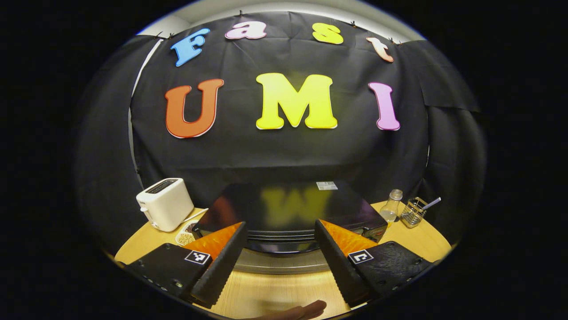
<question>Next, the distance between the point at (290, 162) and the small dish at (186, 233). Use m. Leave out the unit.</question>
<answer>0.454</answer>
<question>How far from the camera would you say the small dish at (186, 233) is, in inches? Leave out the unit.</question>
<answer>12.1</answer>
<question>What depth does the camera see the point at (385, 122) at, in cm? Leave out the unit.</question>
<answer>48.2</answer>
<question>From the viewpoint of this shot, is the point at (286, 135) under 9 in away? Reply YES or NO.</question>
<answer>NO</answer>
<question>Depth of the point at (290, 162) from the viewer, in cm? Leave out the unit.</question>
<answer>51.2</answer>
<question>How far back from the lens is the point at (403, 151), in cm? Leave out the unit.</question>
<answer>52.0</answer>
